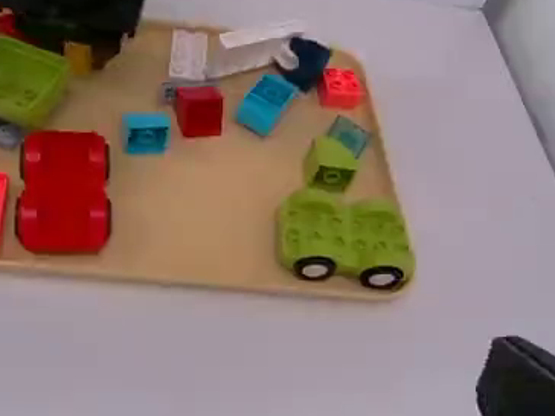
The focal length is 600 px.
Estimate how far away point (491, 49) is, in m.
0.66
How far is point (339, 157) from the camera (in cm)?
45.6
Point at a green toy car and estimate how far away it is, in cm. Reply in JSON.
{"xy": [328, 238], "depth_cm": 41.3}
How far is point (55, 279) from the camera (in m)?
0.39
